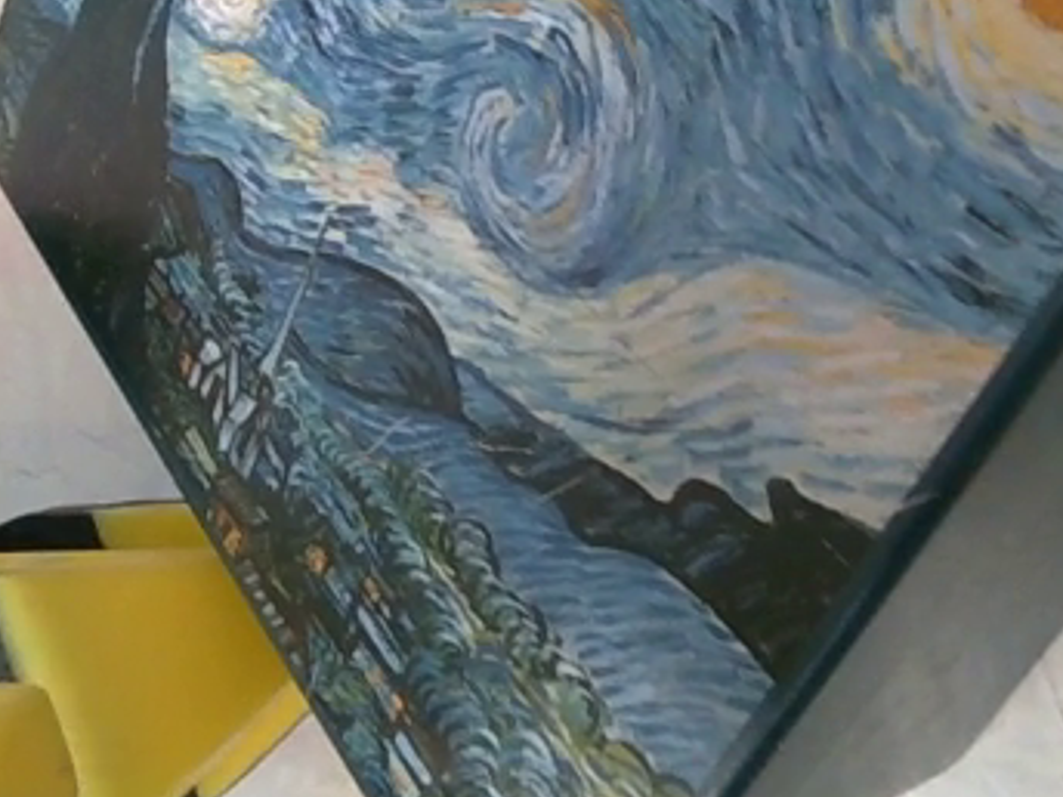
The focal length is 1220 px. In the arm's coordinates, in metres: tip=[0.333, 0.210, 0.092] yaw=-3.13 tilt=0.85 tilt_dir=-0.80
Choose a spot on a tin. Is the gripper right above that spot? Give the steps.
Tin: at (699, 159)
Where the gripper would land: (729, 724)
Offset right in the picture ≈ 0.001 m
Offset up in the picture ≈ 0.047 m
Picture right, in the arm's axes = (cos(yaw), sin(yaw)) = (cos(-3.13), sin(-3.13)) = (-1.000, -0.012)
Picture up, in the arm's axes = (-sin(yaw), cos(yaw)) = (0.012, -1.000)
Move = offset right · picture right + offset up · picture up = 0.001 · (-1.000, -0.012) + 0.047 · (0.012, -1.000) = (0.000, -0.047) m
New position = tip + move = (0.333, 0.210) + (0.000, -0.047) = (0.333, 0.163) m
Distance to move = √(0.000² + (-0.047)²) = 0.047 m
Lined up (within 0.02 m)? 0.047 ≥ 0.02, so no
